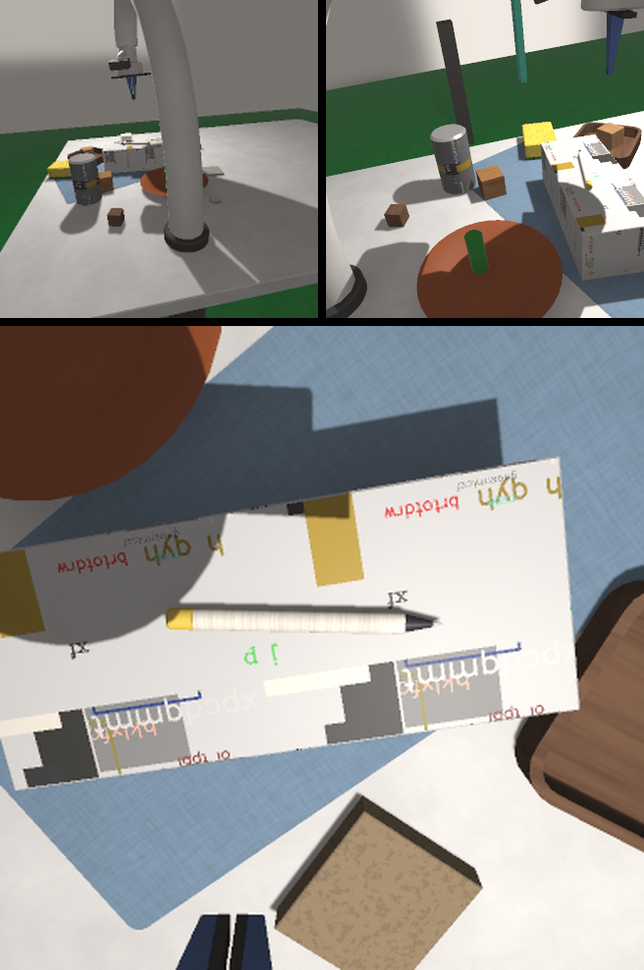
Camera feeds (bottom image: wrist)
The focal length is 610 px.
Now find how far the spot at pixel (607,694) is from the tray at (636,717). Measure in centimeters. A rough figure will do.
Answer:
2 cm
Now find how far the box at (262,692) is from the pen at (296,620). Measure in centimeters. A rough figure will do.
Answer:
4 cm
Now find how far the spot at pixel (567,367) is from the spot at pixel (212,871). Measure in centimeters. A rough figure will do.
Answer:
33 cm
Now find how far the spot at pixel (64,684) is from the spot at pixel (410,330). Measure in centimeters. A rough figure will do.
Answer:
23 cm
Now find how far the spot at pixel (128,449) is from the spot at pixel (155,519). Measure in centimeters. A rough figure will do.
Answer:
4 cm
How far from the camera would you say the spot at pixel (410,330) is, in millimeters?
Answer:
292 mm
